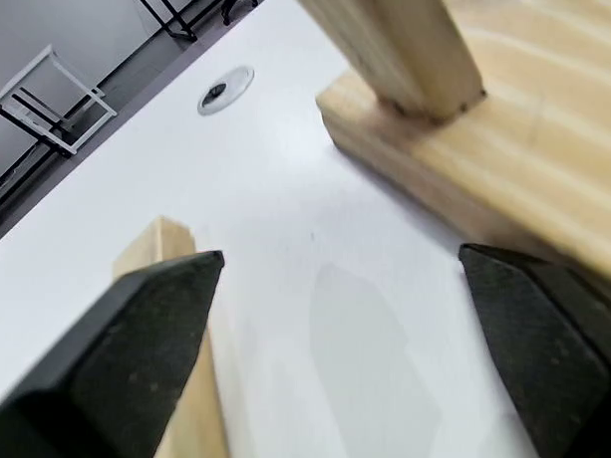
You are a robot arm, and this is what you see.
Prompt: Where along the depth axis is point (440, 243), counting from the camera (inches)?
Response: It's 4.4in away.

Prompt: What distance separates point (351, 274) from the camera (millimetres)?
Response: About 123mm from the camera.

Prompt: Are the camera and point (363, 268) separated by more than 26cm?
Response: no

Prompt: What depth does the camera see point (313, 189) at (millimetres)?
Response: Estimated at 162mm.

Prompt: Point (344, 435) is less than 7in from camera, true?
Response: yes

